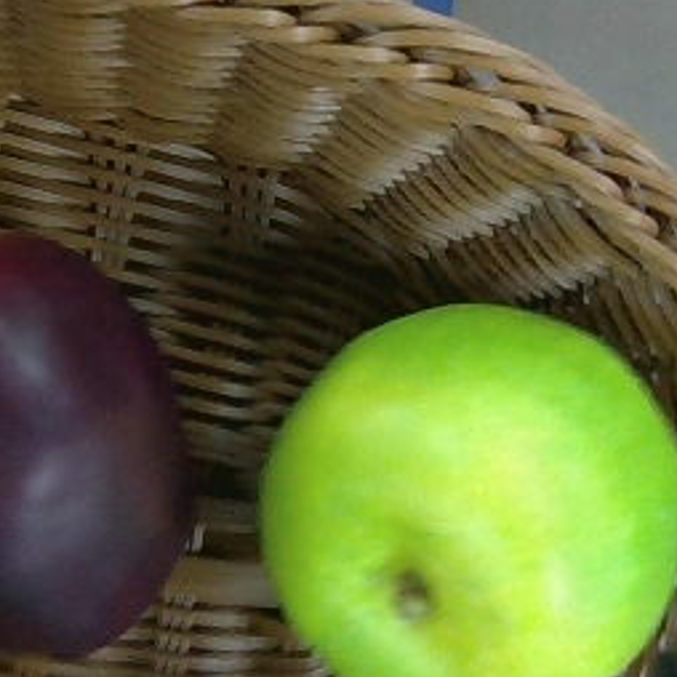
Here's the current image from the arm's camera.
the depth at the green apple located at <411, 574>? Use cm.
Roughly 23.0 centimetres
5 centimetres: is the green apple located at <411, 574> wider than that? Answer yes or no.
Yes
